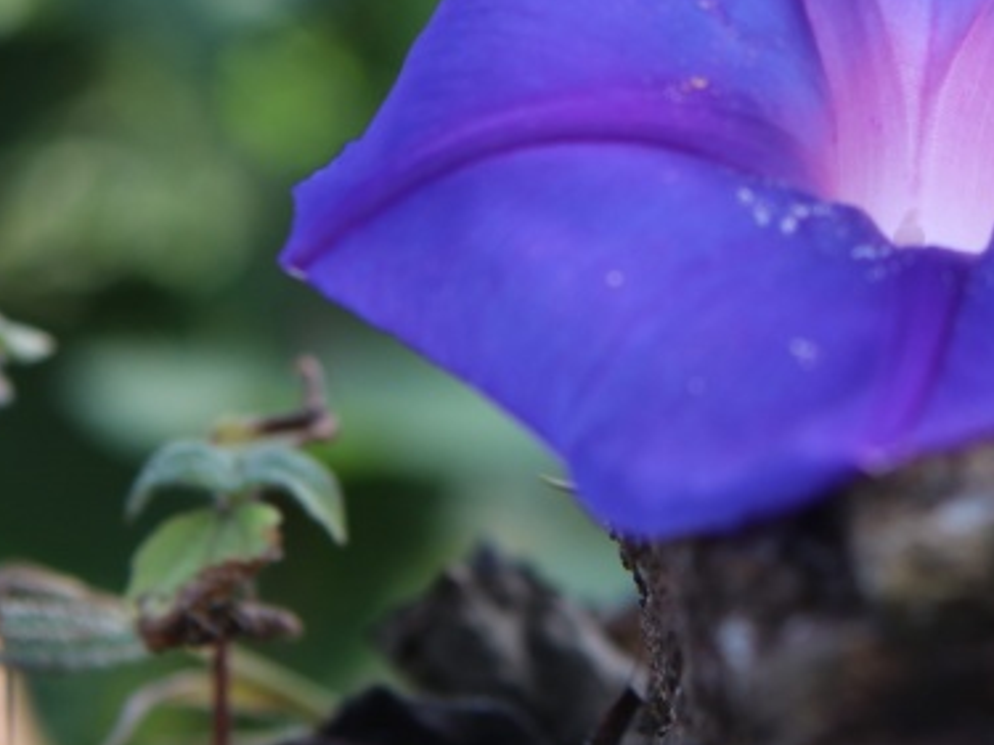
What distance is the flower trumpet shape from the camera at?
21.2 cm.
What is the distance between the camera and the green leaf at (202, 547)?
22.9 cm.
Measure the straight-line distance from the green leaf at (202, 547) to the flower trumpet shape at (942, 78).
5.8 cm.
